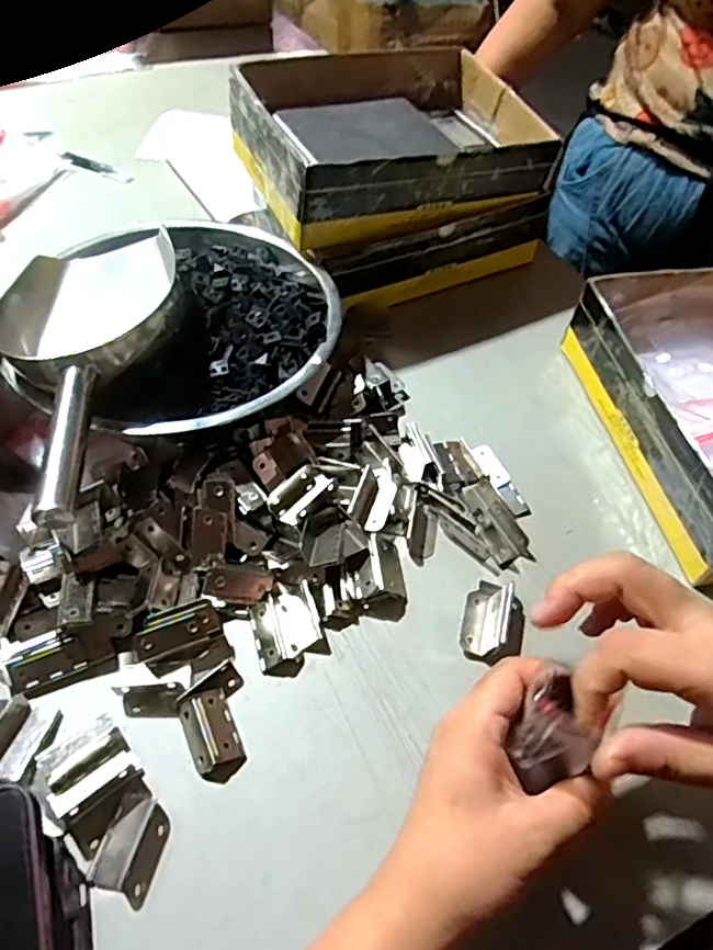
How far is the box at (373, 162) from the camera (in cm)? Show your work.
Opposite edges: (247, 172), (547, 123)
True size: about 28.3 cm
Size in the image = sqrt((547 - 247)^2 + (172 - 123)^2) = 304 px
Focal length: about 620 px
Depth = focal length * true size / size in the image = 620 * 28.3 / 304 = 57.7 cm
